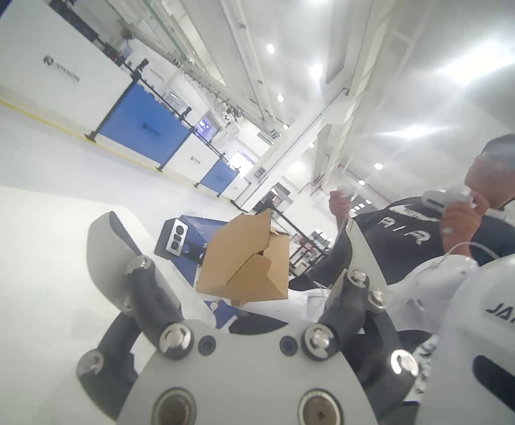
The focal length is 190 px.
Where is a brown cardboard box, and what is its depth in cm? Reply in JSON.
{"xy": [246, 263], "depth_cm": 19.1}
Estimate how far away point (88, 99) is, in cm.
241.1
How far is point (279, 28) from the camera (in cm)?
430.4
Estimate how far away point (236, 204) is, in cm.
694.6
